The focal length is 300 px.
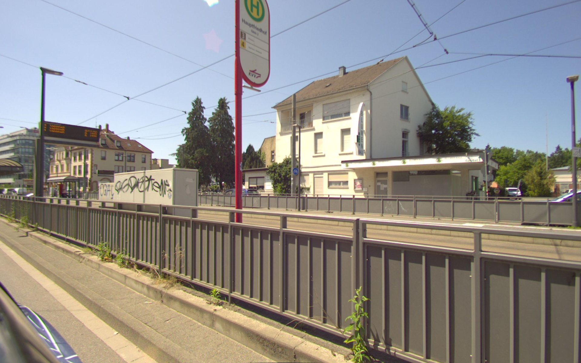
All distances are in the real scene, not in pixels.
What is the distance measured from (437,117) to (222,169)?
32.6 metres

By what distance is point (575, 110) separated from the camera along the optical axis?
943cm

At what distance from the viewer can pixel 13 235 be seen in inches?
337

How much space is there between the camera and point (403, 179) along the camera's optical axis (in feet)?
78.4

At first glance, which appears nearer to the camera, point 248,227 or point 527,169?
point 248,227

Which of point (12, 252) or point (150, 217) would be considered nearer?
point (150, 217)

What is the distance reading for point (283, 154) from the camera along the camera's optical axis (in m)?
32.0

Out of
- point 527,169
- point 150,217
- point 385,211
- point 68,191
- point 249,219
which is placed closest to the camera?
point 150,217

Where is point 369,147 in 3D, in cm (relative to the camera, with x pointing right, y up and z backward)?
(710, 277, -2585)

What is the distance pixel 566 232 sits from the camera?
7.93 metres

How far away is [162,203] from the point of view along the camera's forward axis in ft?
13.0

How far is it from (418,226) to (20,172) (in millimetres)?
23050

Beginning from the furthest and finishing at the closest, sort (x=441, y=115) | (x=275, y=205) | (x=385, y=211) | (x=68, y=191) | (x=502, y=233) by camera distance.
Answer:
1. (x=68, y=191)
2. (x=441, y=115)
3. (x=275, y=205)
4. (x=385, y=211)
5. (x=502, y=233)

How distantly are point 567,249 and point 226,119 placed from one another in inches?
1900

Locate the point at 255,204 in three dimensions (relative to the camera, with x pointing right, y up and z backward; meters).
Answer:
(-1.89, -1.47, -18.94)

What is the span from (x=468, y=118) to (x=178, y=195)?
32.2 metres

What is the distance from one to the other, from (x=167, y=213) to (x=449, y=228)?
28.2ft

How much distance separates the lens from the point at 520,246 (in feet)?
25.3

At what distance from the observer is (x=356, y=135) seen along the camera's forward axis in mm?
25030

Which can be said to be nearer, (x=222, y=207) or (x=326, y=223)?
(x=222, y=207)

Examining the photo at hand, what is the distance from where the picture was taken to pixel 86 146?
10.3 m

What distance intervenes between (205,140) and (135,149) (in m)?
41.8

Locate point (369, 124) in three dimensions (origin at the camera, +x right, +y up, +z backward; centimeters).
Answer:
(712, 465, -2591)
